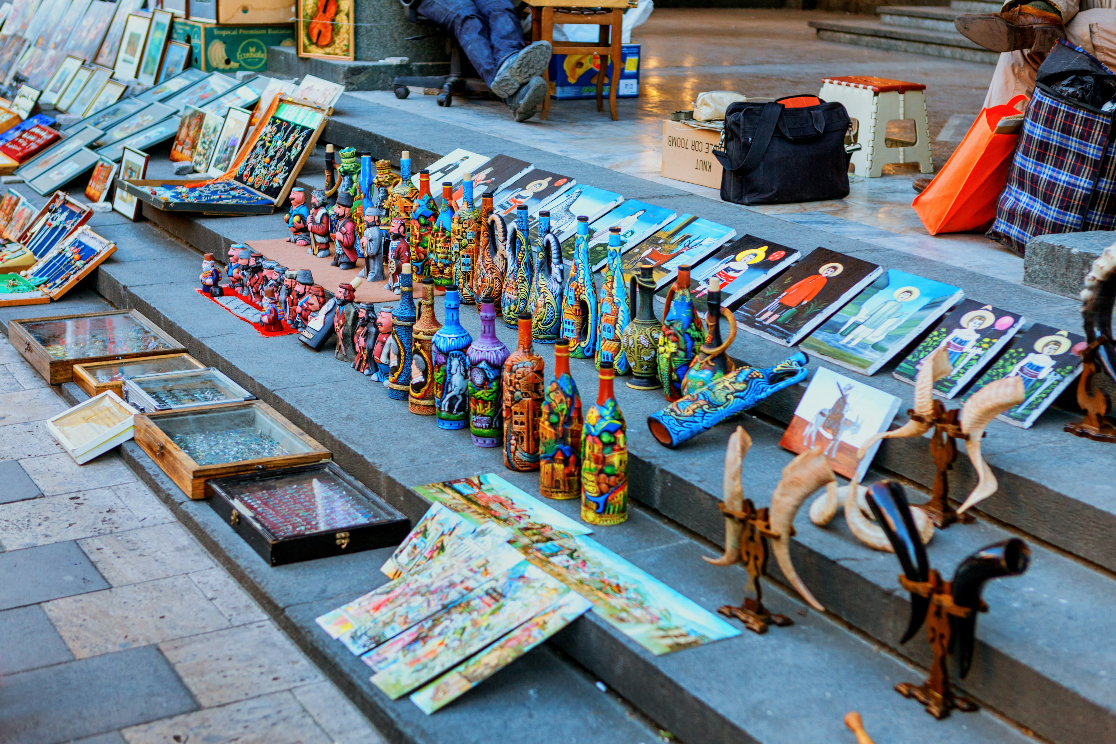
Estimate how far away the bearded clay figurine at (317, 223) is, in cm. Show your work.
Opposite edges: (316, 189), (320, 257)
True size ~ 30.8 cm
Size in the image = sqrt((320 - 316)**2 + (257 - 189)**2) = 68 px
Focal length ~ 1140 px
Depth = focal length * true size / size in the image = 1140 * 30.8 / 68 = 516.4 cm
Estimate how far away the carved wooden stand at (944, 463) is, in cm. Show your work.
Opposite edges: (935, 399), (949, 524)
True size ~ 28.7 cm
Size in the image = sqrt((949 - 935)**2 + (524 - 399)**2) = 126 px
Depth = focal length * true size / size in the image = 1140 * 28.7 / 126 = 259.7 cm
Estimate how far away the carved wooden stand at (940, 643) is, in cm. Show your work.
Opposite edges: (929, 569), (941, 718)
True size ~ 28.1 cm
Size in the image = sqrt((941 - 929)**2 + (718 - 569)**2) = 149 px
Depth = focal length * true size / size in the image = 1140 * 28.1 / 149 = 215.0 cm
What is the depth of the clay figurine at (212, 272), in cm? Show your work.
Opposite edges: (209, 253), (211, 296)
True size ~ 19.5 cm
Size in the image = sqrt((211 - 209)**2 + (296 - 253)**2) = 43 px
Depth = focal length * true size / size in the image = 1140 * 19.5 / 43 = 517.0 cm
